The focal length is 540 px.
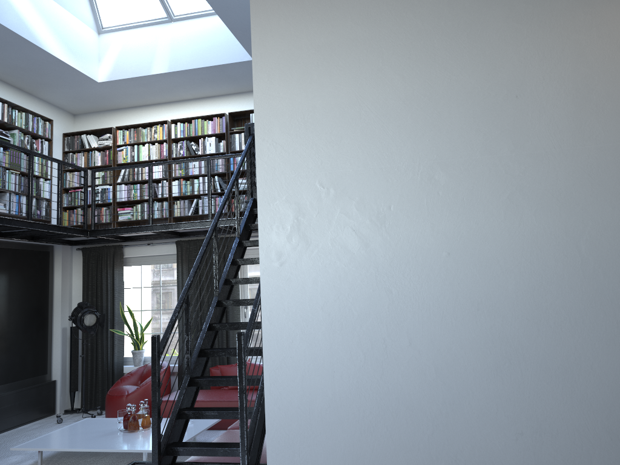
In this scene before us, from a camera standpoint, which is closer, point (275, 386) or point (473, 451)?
point (473, 451)

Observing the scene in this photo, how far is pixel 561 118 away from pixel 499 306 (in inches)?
36.9

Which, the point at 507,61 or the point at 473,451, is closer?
the point at 473,451

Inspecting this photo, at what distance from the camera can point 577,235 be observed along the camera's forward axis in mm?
2465

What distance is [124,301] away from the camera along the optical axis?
7932mm

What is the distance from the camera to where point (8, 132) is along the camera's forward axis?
22.0 feet

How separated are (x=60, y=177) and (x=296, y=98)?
16.2 ft

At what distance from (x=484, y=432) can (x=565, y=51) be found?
6.02 ft

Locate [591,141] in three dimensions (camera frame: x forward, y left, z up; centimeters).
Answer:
(250, -131, 32)

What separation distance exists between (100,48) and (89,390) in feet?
16.0

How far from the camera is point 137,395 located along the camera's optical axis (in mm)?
6741

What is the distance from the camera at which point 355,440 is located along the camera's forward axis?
2562 mm

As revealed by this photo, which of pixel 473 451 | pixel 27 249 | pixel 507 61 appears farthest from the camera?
pixel 27 249

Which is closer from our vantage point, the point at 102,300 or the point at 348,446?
the point at 348,446

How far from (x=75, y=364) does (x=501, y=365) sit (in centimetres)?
701

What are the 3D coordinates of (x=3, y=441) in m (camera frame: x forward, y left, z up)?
(6.30, 3.60, -2.71)

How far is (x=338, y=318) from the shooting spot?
2654mm

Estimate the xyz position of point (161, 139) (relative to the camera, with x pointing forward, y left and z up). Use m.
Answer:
(7.88, 2.17, 1.05)

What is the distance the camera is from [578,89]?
255 centimetres

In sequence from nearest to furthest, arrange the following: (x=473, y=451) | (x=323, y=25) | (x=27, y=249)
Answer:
(x=473, y=451) < (x=323, y=25) < (x=27, y=249)

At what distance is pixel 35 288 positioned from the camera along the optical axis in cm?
759

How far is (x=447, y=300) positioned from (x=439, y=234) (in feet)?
1.04

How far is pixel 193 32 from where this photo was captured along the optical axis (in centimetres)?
711
